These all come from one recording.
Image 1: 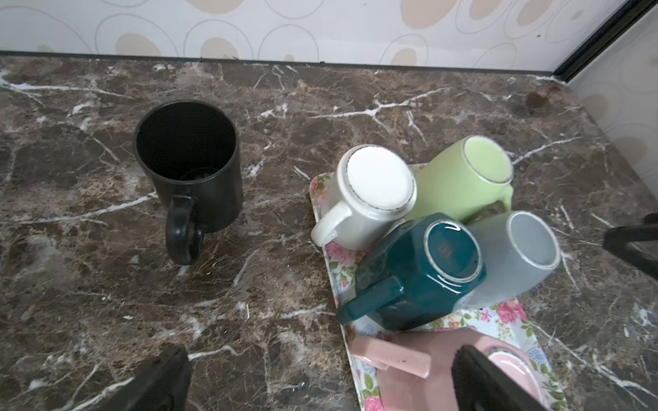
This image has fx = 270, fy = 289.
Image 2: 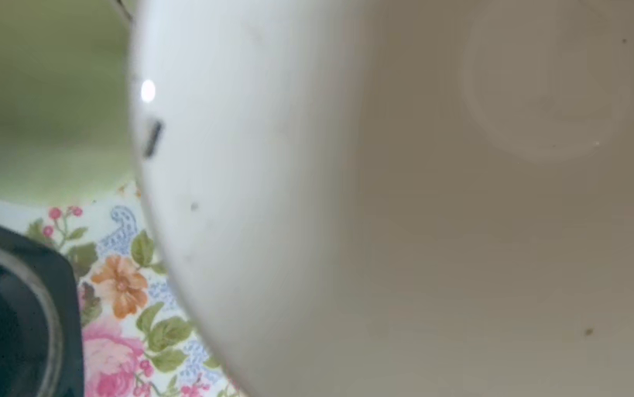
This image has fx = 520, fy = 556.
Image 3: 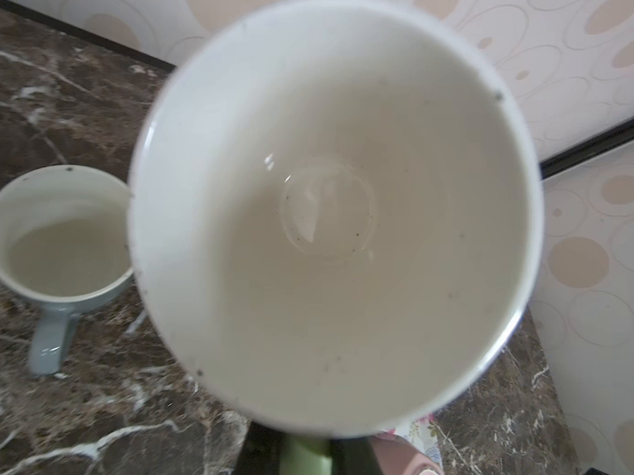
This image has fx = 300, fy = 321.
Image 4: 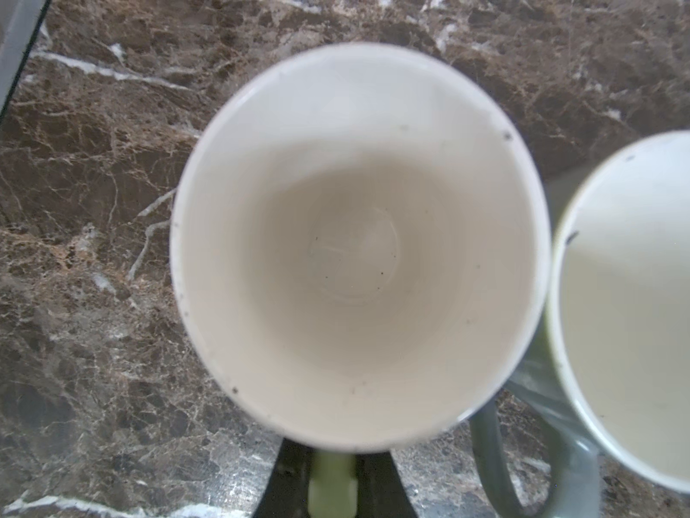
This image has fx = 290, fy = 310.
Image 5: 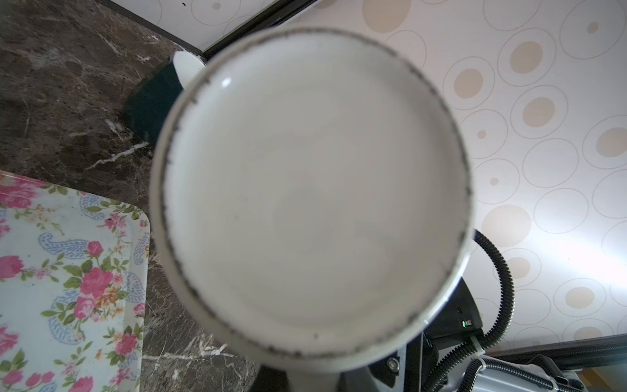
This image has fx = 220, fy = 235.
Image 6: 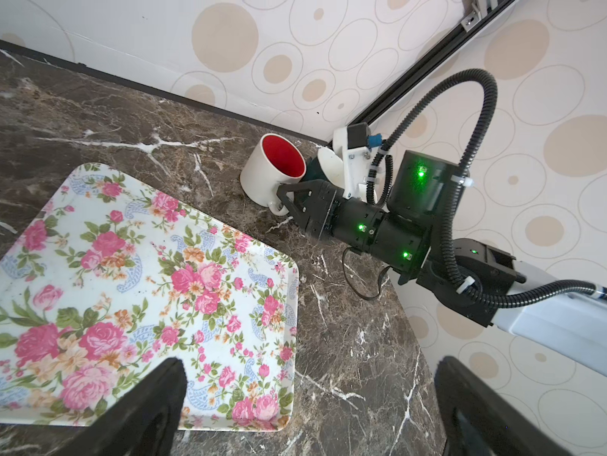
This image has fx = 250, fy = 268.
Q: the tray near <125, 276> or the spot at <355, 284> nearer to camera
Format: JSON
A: {"result": "tray near <125, 276>"}
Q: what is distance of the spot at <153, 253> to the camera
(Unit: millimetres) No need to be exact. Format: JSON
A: {"result_mm": 289}
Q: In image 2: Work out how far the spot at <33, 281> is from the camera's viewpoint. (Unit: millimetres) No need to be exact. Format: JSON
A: {"result_mm": 137}
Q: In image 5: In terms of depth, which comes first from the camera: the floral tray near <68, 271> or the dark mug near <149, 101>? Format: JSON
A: {"result": "floral tray"}
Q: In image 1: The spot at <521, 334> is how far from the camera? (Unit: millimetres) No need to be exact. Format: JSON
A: {"result_mm": 309}
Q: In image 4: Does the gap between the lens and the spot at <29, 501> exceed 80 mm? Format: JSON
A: {"result": true}
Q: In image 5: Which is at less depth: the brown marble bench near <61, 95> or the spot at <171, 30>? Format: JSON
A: {"result": "brown marble bench near <61, 95>"}
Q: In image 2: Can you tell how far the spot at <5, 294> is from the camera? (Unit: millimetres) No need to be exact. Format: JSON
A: {"result_mm": 134}
